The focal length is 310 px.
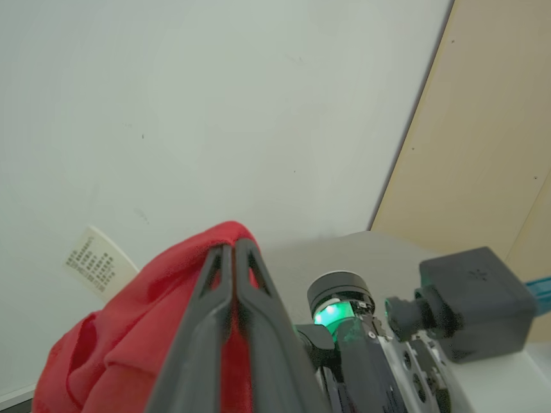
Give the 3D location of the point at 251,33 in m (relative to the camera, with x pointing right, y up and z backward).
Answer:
(-0.056, 0.387, -0.719)

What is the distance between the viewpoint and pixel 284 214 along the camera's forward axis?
1084 millimetres

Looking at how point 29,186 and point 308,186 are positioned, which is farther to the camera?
point 308,186

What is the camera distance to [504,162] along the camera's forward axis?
119.7cm

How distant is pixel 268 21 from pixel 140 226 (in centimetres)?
55.2

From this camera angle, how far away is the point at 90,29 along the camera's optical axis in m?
0.461

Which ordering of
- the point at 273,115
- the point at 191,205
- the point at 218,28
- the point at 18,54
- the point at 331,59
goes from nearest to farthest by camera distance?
1. the point at 18,54
2. the point at 218,28
3. the point at 191,205
4. the point at 273,115
5. the point at 331,59

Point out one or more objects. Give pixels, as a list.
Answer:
- red cloth [115, 358]

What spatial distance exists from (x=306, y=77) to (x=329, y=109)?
182 mm

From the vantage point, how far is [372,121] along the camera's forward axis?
136.6 centimetres

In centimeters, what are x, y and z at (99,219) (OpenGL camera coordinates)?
(-33.8, -2.4, -56.2)

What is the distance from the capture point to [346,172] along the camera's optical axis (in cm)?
134.7

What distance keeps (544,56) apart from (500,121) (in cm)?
22.9

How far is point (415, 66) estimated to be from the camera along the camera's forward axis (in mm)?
1517

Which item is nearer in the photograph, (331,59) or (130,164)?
(130,164)

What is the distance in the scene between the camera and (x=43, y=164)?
0.459 metres

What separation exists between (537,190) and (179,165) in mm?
1110

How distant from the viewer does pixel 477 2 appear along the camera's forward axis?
52.21 inches
